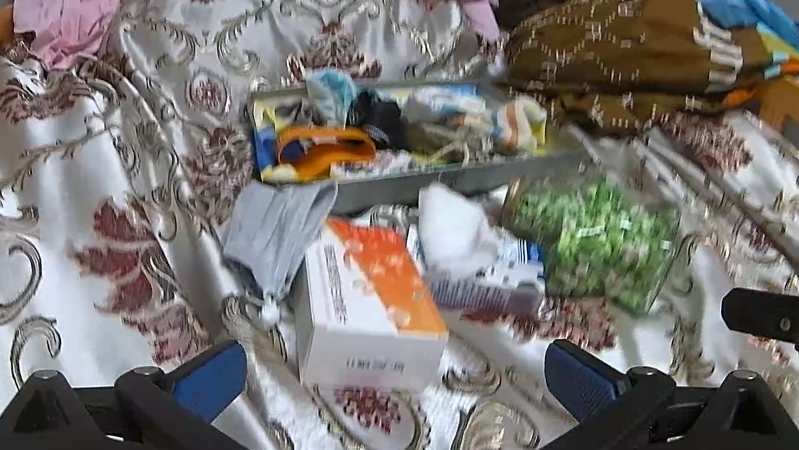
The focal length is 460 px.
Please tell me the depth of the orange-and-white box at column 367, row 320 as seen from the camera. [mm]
Close to 242 millimetres.

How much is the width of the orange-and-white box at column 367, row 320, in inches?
Maybe 3.2 inches.

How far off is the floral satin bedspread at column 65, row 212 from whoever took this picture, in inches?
Approximately 10.0 inches.

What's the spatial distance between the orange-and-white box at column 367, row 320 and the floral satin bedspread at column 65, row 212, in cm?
Roughly 21.7 centimetres.

